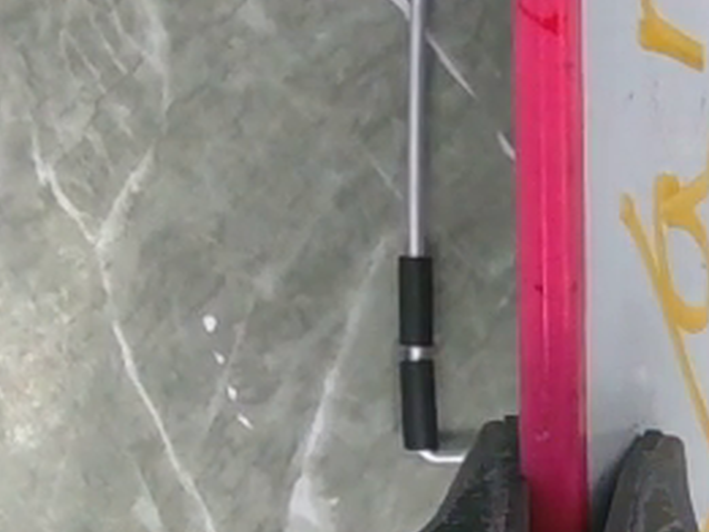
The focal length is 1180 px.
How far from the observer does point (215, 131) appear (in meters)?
0.35

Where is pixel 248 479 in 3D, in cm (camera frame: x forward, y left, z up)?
(35.2, 2.9, -6.2)

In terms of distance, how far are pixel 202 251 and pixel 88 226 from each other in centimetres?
3.0

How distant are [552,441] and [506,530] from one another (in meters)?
0.02

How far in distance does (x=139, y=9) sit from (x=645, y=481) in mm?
260

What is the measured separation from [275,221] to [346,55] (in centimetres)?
5.2

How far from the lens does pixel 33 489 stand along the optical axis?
1.131 feet

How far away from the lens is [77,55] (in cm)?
34.3

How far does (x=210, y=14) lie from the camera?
0.35 m

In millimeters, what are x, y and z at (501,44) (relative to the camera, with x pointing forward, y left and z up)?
(359, -45, 67)

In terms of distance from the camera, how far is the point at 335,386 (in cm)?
35.5

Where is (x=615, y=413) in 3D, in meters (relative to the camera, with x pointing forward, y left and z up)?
(0.132, -0.030, -0.017)

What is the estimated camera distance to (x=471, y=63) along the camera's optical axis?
35.7cm

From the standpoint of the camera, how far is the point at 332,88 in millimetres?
352

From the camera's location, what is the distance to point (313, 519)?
355mm

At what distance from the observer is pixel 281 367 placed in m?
0.35
